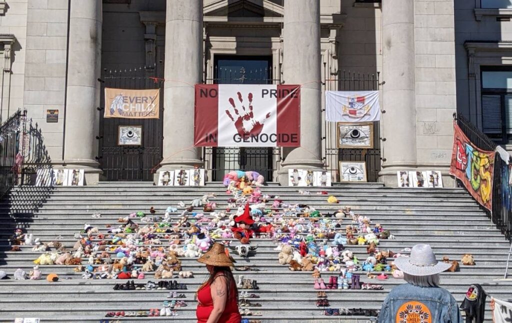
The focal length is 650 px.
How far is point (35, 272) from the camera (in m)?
13.891
